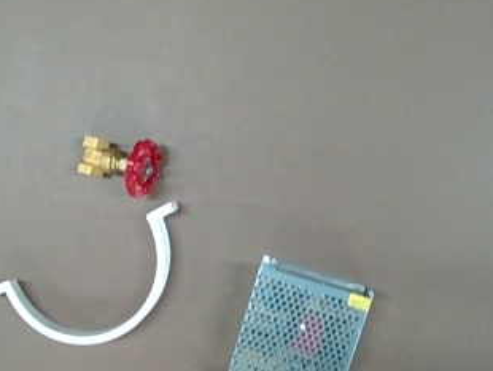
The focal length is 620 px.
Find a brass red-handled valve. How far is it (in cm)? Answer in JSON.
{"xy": [104, 161], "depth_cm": 55.2}
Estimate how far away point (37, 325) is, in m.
0.581
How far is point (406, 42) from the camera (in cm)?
53.1
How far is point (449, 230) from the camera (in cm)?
54.5
